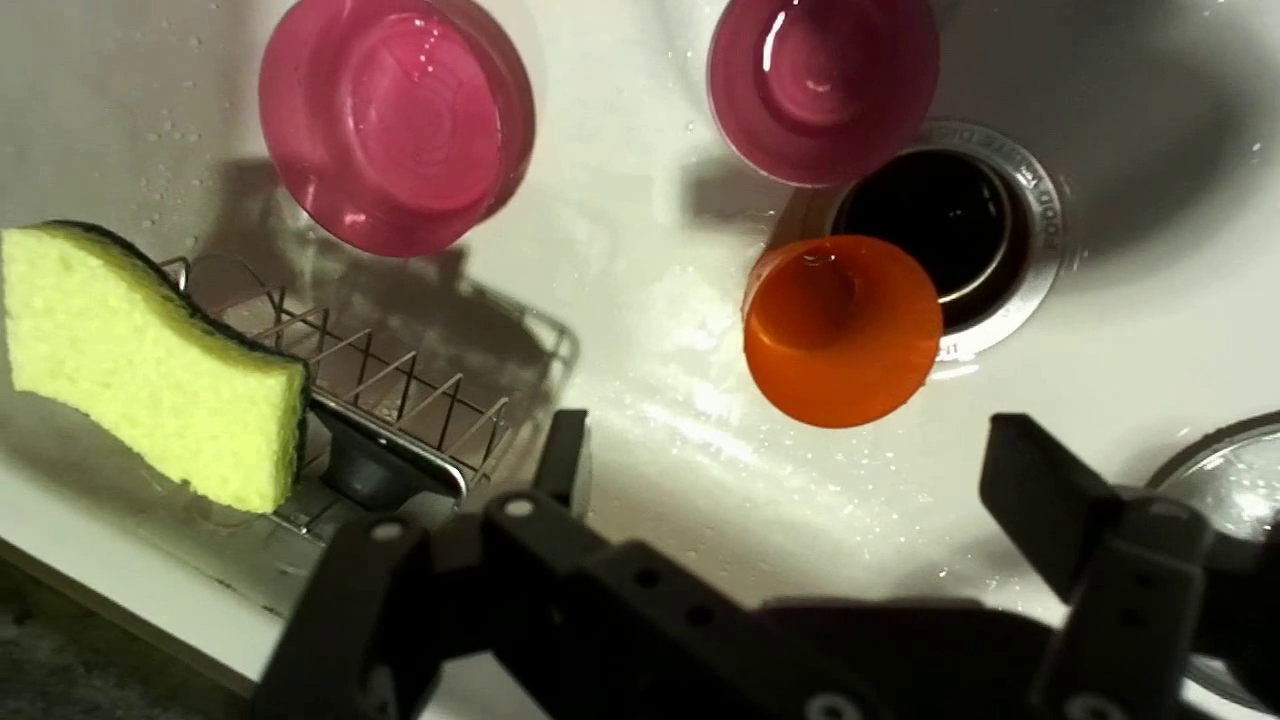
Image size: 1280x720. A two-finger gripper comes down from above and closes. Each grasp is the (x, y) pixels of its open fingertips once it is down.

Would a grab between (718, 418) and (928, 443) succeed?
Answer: No

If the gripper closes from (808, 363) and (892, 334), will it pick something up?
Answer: No

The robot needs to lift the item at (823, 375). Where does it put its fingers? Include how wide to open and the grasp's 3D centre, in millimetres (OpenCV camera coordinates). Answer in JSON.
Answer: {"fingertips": [[736, 295], [951, 326]], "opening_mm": 90, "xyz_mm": [84, -23, 314]}

